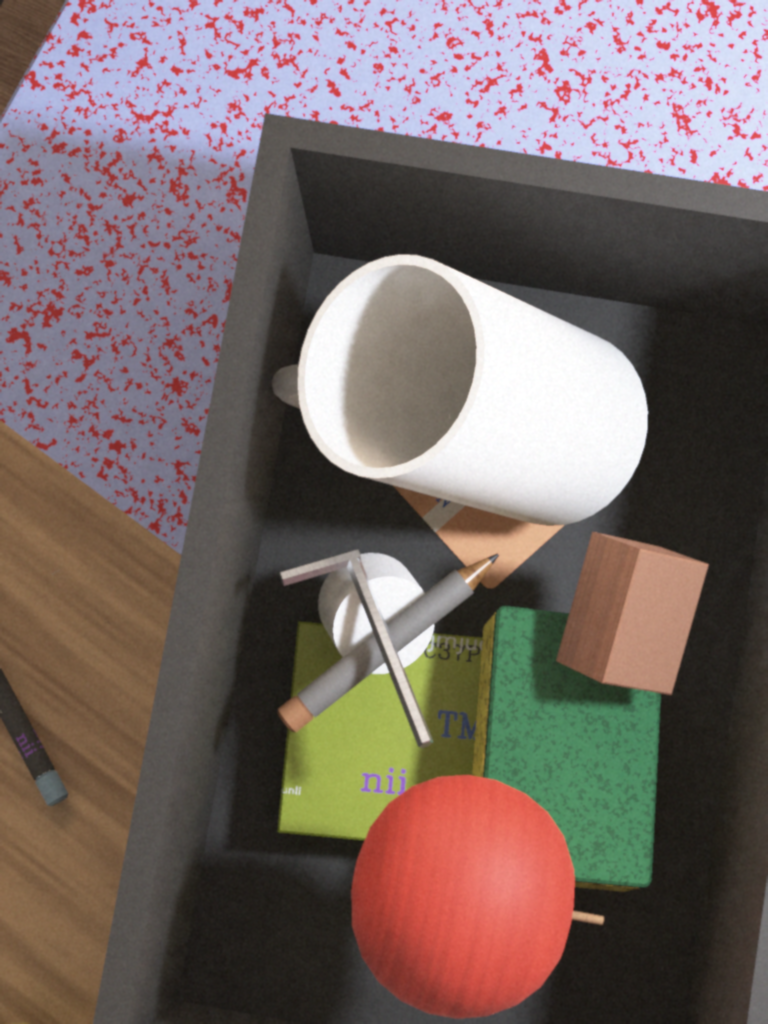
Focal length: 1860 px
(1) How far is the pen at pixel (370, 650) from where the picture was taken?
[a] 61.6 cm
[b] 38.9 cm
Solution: a
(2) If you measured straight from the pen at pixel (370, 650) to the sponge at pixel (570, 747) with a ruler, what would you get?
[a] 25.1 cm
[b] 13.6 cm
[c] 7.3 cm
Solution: c
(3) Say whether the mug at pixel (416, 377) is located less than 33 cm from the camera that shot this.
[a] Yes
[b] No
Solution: b
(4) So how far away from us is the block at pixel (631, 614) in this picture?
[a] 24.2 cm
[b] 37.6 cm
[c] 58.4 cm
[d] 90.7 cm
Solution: c
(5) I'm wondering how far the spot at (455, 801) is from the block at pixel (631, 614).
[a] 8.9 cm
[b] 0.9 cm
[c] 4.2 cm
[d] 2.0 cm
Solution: a
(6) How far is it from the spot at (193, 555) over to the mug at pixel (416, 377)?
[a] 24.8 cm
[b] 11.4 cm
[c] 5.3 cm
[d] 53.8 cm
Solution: b
